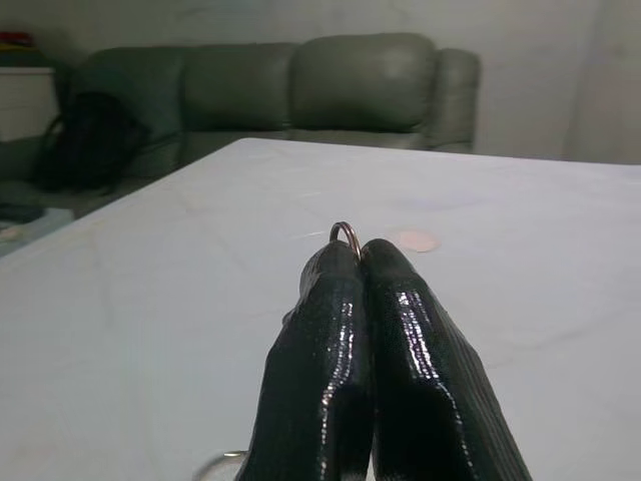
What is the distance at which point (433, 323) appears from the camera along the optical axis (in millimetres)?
66

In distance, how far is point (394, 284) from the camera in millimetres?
72

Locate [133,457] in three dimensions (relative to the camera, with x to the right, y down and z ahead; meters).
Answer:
(-0.093, 0.111, 0.204)

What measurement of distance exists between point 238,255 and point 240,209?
0.117m

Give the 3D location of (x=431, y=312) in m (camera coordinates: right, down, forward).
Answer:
(0.018, 0.012, 0.067)

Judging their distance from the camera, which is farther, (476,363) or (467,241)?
(467,241)

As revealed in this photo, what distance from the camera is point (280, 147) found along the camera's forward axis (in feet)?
2.846

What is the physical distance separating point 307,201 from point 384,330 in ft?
1.509

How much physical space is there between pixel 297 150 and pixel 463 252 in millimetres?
533

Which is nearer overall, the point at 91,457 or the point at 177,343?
the point at 91,457

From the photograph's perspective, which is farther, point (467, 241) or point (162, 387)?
point (467, 241)

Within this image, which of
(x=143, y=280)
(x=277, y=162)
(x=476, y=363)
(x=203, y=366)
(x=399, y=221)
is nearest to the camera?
(x=476, y=363)

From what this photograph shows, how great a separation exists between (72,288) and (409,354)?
369 millimetres

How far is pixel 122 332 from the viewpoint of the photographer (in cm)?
29.6

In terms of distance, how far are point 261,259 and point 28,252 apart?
0.245 metres

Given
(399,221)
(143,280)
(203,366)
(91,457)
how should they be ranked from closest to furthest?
(91,457), (203,366), (143,280), (399,221)

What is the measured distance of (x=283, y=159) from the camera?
81.7 centimetres

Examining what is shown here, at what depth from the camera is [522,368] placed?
25.4cm

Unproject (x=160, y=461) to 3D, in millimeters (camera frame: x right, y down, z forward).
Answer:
(-79, 111, 201)

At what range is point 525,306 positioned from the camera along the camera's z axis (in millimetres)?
312

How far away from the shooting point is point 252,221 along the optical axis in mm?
469

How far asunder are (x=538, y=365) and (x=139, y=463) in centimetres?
23.6

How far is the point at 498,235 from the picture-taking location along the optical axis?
1.391ft
